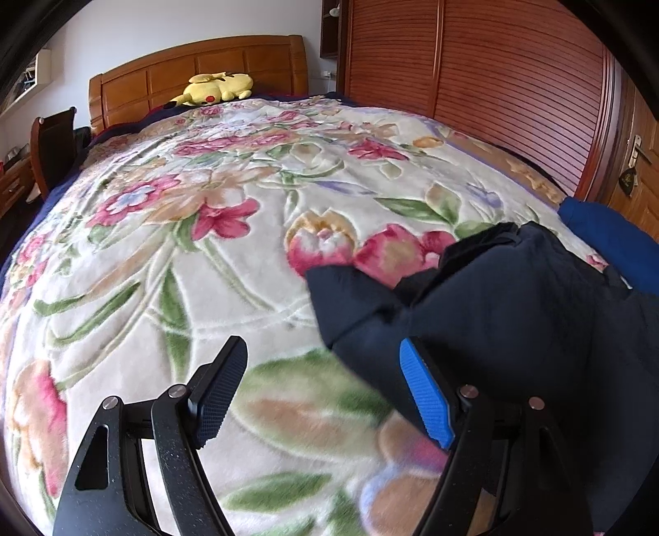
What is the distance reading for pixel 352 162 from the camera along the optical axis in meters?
0.468

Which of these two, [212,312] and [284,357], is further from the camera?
[212,312]

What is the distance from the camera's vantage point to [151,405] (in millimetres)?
65

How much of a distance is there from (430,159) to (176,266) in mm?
557

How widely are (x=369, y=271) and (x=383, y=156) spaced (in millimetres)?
375

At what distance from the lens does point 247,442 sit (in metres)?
0.130

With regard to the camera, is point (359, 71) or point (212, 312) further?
point (359, 71)

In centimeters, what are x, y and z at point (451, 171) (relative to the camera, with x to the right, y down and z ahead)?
(28.2, -23.1, 47.1)

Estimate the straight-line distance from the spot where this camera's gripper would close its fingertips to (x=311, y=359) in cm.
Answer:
5.3

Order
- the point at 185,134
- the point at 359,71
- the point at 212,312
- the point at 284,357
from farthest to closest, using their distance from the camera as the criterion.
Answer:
the point at 359,71
the point at 185,134
the point at 212,312
the point at 284,357

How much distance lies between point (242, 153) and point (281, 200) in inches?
11.17

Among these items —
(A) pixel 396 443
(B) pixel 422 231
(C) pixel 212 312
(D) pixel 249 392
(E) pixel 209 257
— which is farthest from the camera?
(B) pixel 422 231

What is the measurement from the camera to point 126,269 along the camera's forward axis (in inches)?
9.33

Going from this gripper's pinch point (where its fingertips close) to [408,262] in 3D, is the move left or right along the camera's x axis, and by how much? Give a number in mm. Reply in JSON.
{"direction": "right", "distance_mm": 90}

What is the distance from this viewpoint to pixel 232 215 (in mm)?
316

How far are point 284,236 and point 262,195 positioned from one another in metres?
0.116

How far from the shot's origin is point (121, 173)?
19.86 inches

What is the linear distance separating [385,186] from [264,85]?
4.809ft

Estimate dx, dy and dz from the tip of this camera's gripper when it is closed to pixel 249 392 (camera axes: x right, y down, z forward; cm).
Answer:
(-5.0, 4.4, 2.5)

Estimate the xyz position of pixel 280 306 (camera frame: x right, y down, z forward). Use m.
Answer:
(-0.036, 0.025, 0.212)

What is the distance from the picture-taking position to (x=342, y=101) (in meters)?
1.188

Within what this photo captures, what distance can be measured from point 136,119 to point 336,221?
156.2cm

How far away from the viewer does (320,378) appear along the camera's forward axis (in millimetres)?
166

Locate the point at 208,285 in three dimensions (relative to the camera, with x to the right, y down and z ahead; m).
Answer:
(-0.109, 0.008, 0.226)

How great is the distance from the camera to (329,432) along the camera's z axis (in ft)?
0.452

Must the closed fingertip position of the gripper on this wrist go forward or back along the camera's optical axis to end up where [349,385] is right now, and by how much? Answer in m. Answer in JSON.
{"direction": "forward", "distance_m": 0.032}

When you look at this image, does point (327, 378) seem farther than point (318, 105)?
No
